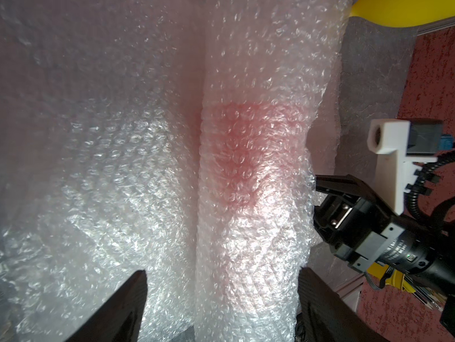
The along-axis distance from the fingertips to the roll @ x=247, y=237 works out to 3.9cm.
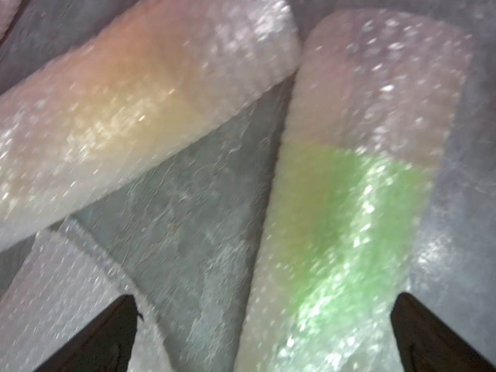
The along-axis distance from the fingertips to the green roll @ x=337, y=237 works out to 4.4cm.
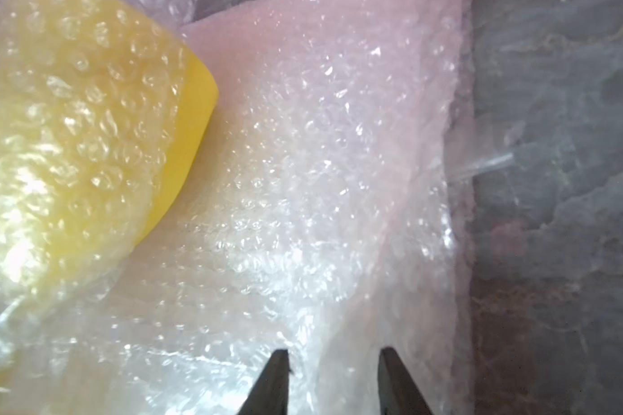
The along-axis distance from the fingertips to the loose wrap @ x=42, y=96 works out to 3.8cm.
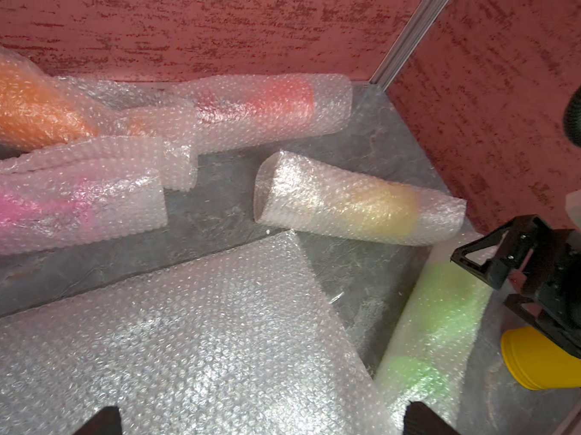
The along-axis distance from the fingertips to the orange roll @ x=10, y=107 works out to 27.1cm.
